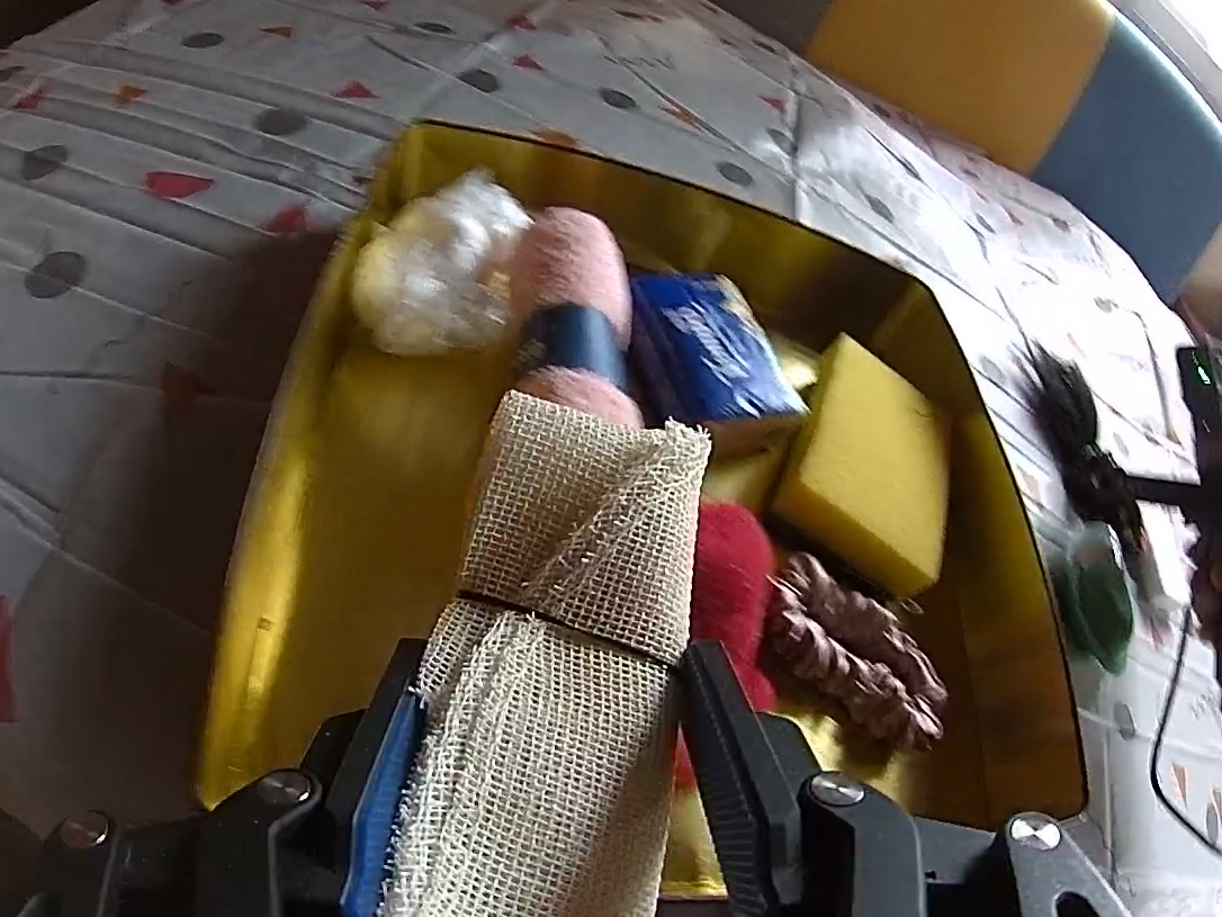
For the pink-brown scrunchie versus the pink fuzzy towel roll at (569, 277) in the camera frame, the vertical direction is down.
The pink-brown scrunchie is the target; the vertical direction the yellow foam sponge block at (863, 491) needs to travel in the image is down.
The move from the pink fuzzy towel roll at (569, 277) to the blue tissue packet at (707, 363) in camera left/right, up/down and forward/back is 52 mm right, 27 mm down and 20 mm forward.
